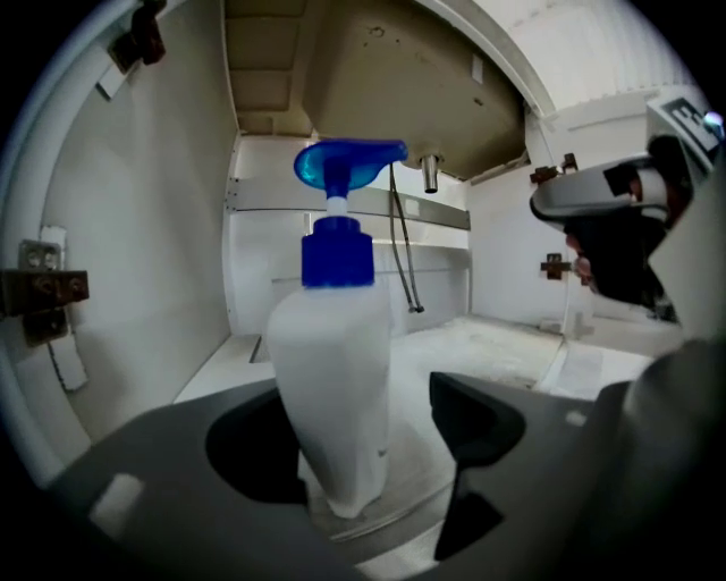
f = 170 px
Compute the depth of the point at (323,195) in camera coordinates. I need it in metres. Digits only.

0.408

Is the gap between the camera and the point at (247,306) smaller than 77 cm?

Yes

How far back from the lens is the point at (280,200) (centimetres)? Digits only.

37.1

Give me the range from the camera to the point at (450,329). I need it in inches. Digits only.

12.6

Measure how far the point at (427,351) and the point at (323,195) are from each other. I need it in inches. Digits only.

16.9

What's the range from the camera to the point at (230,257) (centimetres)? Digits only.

34.9

